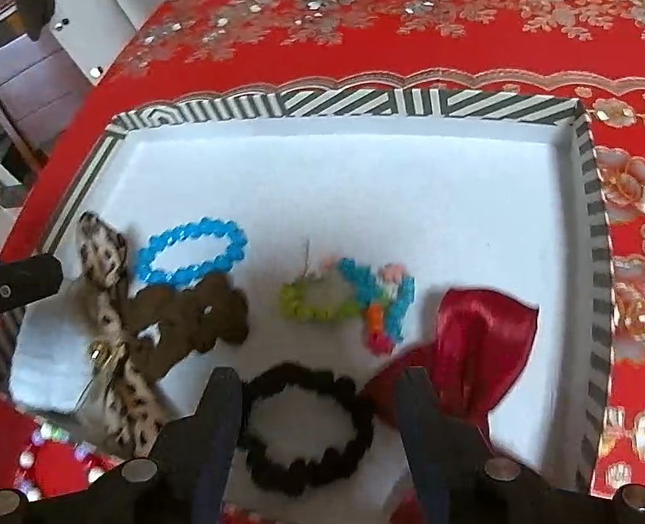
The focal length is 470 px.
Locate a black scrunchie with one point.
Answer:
(306, 433)

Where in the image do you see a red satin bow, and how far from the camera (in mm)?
[467,345], 176 mm

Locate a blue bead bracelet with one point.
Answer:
(193,250)

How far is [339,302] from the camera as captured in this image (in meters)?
0.231

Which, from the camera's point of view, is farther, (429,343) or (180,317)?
(180,317)

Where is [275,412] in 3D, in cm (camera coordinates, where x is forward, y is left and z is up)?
(21.2, 2.2, -7.1)

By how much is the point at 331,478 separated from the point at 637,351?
152 millimetres

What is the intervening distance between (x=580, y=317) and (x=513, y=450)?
66 millimetres

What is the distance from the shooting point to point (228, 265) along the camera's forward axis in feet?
0.859

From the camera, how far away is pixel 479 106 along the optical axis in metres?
0.241

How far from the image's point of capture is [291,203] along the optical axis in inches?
10.84

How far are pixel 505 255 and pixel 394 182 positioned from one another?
7.7cm

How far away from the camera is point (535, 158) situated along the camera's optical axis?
244 mm

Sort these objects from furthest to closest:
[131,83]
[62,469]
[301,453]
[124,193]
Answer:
[131,83] → [124,193] → [62,469] → [301,453]

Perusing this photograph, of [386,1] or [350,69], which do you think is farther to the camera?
[386,1]

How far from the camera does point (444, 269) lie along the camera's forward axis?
0.227 metres

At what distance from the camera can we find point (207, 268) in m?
0.262

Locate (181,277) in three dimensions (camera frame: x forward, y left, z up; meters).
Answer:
(0.262, 0.081, -0.009)

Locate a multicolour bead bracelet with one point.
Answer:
[345, 299]

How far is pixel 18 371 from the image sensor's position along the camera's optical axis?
21.2 cm

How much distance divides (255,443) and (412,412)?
0.121 metres

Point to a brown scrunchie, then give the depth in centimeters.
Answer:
[193, 316], 23.5 centimeters

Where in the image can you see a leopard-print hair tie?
(113,322)
